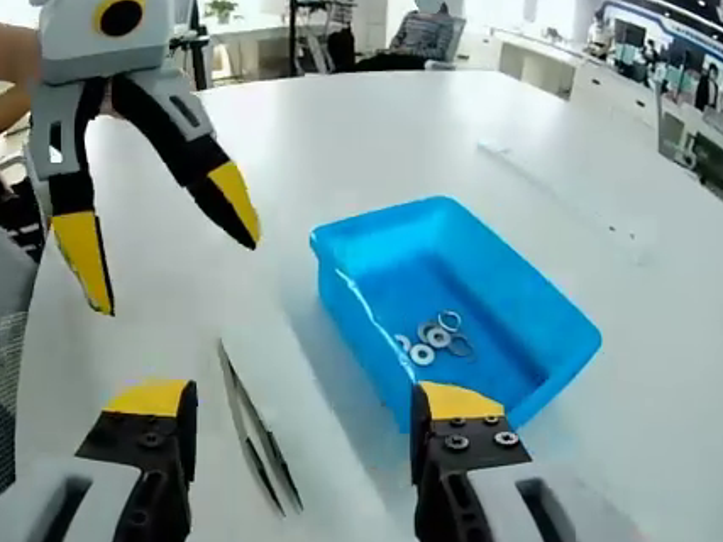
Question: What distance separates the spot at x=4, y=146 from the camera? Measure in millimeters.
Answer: 1905 millimeters

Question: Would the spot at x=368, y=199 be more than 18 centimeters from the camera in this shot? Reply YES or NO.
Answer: YES

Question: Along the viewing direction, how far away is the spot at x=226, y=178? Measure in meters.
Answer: 0.177 meters

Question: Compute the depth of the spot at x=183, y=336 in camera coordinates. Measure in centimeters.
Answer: 21.6 centimeters

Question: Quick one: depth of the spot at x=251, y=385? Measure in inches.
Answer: 7.9 inches

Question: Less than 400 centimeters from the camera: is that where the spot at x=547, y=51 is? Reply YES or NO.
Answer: YES

